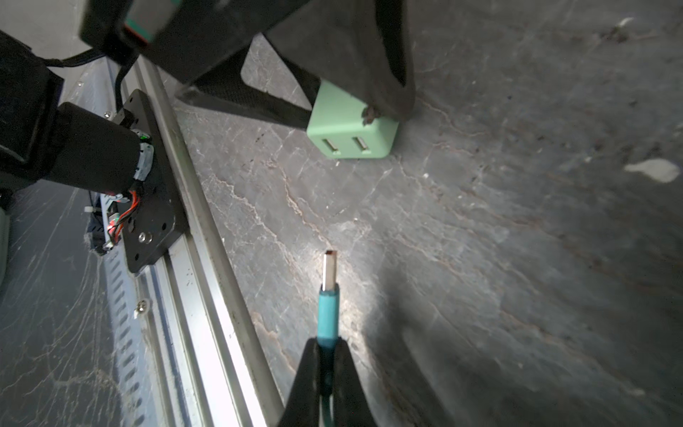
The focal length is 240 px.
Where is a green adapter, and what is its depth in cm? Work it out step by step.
Location: (338, 132)
Edges: (312, 110), (387, 154)
Span in the image = √((387 − 312)² + (154 − 110)²) = 87 px
Physical span ≈ 4.3 cm
Distance from the camera = focal length × physical span / span in the image = 240 × 4.3 / 87 = 11.9 cm
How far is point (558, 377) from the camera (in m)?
0.088
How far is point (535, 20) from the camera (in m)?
0.116
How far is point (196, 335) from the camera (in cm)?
17.3
